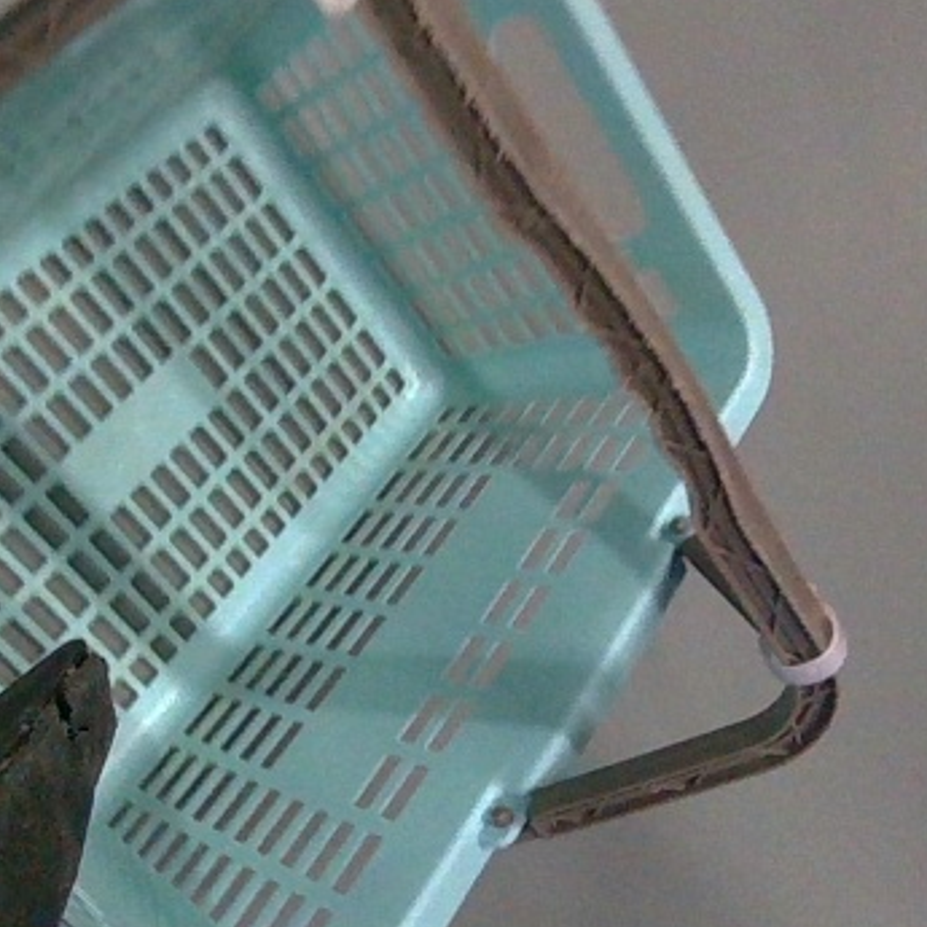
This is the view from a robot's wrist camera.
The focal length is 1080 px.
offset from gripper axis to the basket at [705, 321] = 4.6 inches to the right and 4.7 inches down
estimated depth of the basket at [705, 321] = 19.2 inches
